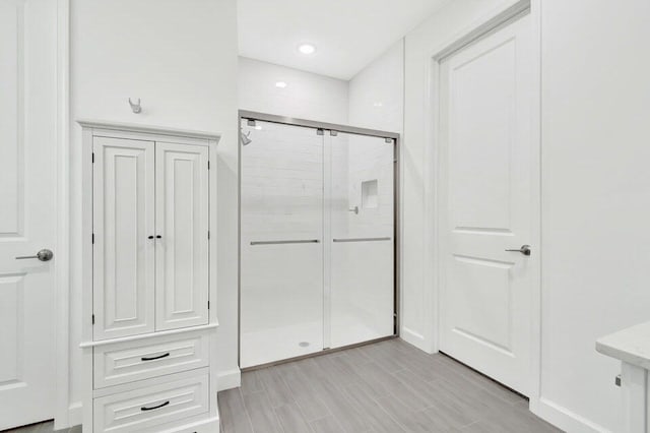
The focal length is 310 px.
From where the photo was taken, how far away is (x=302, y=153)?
253cm

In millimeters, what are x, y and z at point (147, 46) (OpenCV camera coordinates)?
(-1053, -1011, 1818)

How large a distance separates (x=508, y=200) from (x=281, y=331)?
6.63 ft

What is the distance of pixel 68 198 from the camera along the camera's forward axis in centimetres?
169

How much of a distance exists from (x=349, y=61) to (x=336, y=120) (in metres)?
0.67

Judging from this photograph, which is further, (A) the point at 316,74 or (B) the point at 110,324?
(A) the point at 316,74

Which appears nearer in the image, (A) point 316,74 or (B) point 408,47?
(B) point 408,47

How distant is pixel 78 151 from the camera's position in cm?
171

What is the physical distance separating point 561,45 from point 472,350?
78.0 inches

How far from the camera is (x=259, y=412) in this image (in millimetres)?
1761

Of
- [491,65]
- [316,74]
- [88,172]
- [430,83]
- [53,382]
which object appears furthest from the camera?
[316,74]

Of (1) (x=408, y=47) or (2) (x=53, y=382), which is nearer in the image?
(2) (x=53, y=382)

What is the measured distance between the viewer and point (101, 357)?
142 centimetres

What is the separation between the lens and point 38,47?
65.0 inches

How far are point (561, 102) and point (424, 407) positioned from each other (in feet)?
6.10

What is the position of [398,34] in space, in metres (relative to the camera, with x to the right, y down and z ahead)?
(0.67, -1.66, 2.79)

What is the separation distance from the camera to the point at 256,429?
1617 millimetres

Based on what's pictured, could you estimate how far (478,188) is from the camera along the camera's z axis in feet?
7.20

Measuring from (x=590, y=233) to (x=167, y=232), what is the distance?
2098 millimetres

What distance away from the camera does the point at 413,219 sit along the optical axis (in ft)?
8.75

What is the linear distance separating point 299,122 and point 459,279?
1.74 meters

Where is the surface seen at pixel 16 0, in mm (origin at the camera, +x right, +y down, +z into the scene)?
(-1636, -1146, 1624)

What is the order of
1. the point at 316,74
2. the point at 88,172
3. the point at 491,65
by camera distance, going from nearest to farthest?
the point at 88,172, the point at 491,65, the point at 316,74
